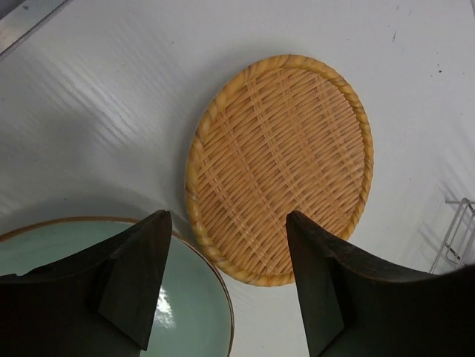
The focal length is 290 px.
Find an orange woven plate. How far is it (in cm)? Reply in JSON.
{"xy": [283, 145], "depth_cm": 22.2}
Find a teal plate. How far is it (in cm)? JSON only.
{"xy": [194, 320], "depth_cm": 20.3}
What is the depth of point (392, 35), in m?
0.279
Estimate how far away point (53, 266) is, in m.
0.078
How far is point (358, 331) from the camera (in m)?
0.065
